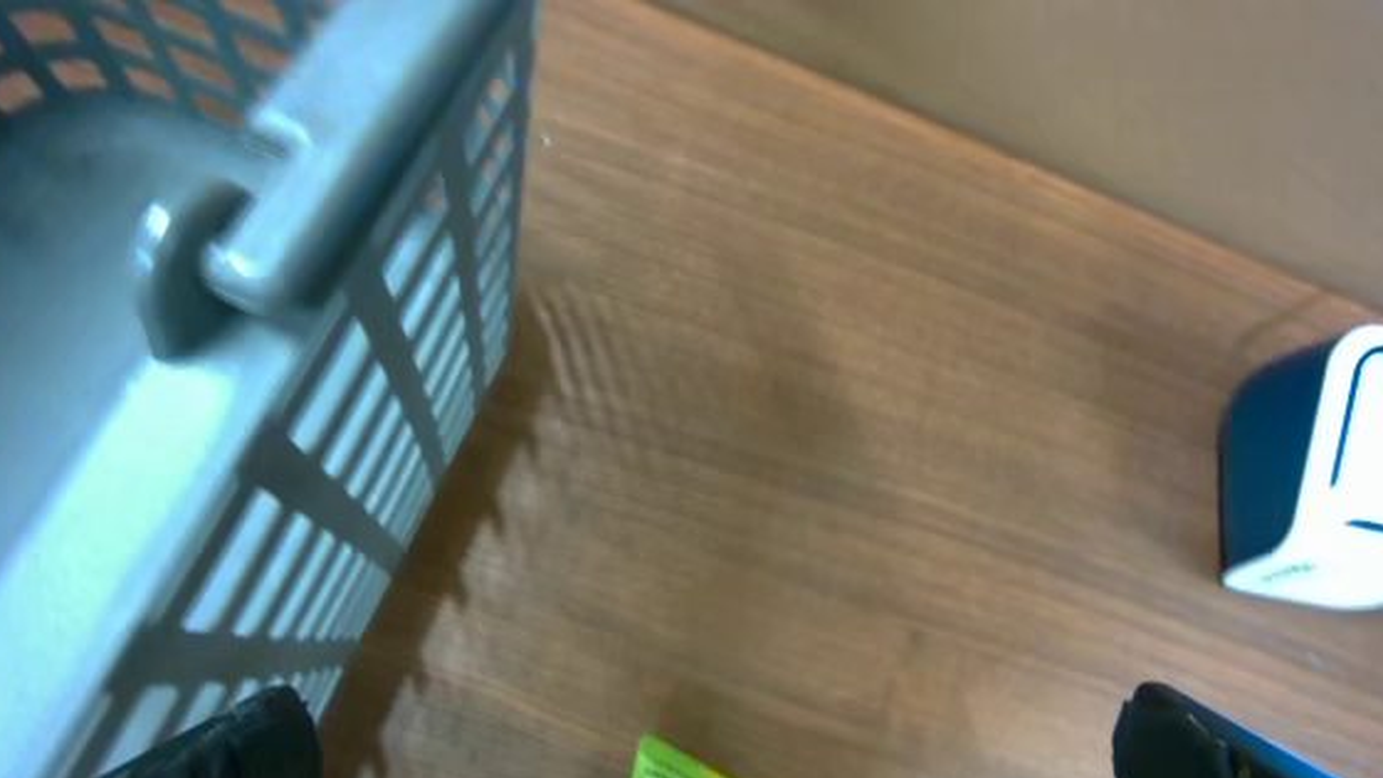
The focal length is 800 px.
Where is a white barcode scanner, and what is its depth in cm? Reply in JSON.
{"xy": [1357, 433], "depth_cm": 35.8}
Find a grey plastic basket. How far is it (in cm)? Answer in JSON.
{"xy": [221, 267], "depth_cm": 11.6}
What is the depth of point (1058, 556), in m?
0.402
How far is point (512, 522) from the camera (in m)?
0.362
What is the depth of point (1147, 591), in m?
0.404
